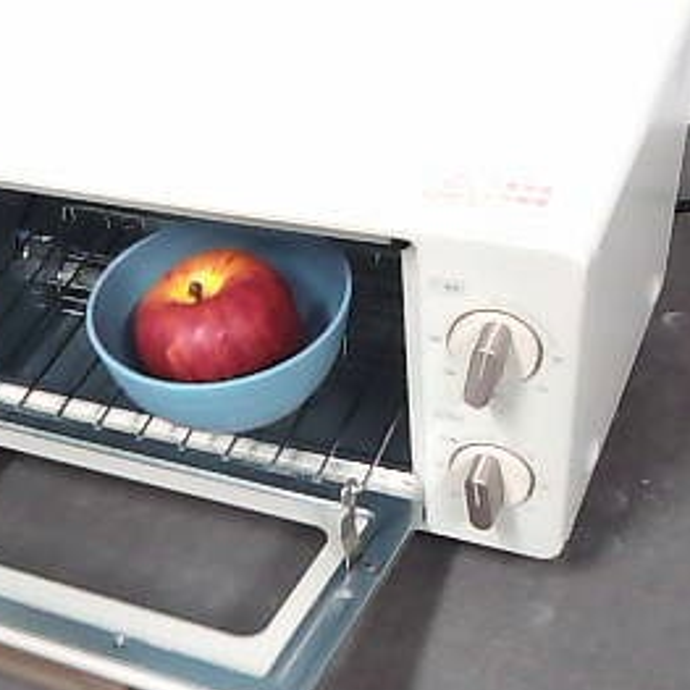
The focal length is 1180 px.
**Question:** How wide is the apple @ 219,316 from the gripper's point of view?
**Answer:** Roughly 7.7 cm.

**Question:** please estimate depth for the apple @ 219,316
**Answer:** Roughly 53.0 cm.

